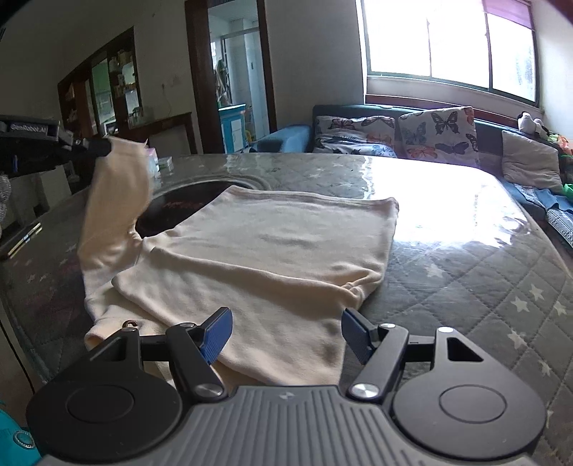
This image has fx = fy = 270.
- Tell me: the tabletop at x=466, y=250 or the dark round inset at x=179, y=207, which is nearer the camera?
= tabletop
- Measure the straight-line distance from the dark round inset at x=179, y=207 to the cream garment at x=265, y=257. In millimetres, please.
= 245
- nearer the camera? the surface at x=334, y=346 or the cream garment at x=265, y=257
= surface at x=334, y=346
- What's the depth of the surface at x=326, y=33 in this frame? In millimetres, please.
= 1572
- i need the depth for the surface at x=438, y=183
In millimetres, please.
= 434
